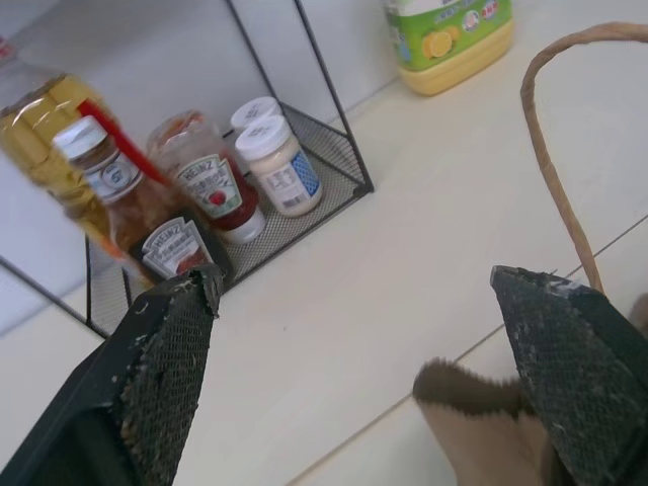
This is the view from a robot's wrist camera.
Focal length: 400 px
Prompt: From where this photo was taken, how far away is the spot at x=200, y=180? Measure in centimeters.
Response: 40.5

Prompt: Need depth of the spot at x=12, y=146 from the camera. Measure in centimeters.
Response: 32.5

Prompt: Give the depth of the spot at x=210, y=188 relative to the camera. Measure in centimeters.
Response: 41.4

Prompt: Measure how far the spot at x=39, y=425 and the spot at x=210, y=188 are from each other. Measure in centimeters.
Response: 37.5

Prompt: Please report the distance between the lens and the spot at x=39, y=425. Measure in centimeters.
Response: 5.6

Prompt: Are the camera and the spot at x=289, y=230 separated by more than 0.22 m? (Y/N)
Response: Y

